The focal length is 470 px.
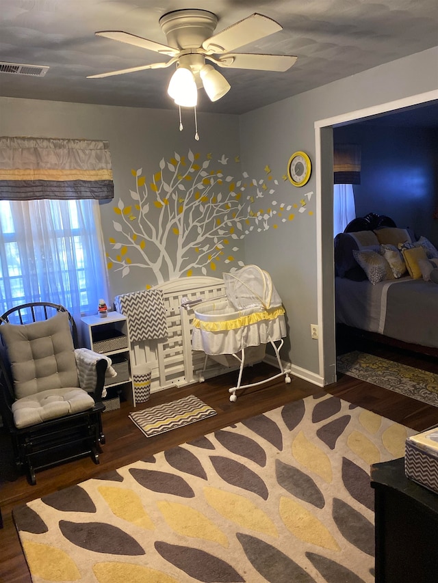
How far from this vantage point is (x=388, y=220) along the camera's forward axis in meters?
6.00

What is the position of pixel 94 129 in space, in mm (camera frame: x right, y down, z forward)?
(-989, -1284, 3729)

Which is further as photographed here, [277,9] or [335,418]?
[335,418]

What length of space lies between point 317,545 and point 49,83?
3074 millimetres

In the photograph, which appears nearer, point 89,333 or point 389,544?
point 389,544

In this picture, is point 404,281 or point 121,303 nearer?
point 121,303

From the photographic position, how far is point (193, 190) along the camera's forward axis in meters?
4.28

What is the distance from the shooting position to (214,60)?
2.10 m

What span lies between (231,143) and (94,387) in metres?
2.59

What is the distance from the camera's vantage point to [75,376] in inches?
132

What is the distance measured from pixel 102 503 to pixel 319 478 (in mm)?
1228

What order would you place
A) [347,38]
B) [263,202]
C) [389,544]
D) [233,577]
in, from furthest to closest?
[263,202], [347,38], [233,577], [389,544]

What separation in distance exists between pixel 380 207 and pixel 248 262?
2.43m

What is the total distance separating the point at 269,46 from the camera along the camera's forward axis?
99.3 inches

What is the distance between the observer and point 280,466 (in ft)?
9.31

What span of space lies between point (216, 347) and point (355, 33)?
91.3 inches

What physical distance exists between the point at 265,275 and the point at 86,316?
1502 millimetres

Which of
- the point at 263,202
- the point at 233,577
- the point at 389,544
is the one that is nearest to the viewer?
the point at 389,544

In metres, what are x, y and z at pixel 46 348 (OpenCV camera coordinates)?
(-1.22, 0.40, 3.32)

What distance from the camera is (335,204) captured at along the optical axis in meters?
5.60

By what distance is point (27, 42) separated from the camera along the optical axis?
2254 mm

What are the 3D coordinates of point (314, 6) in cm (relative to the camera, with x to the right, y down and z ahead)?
(41, -123, 203)

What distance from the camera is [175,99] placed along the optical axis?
2133mm
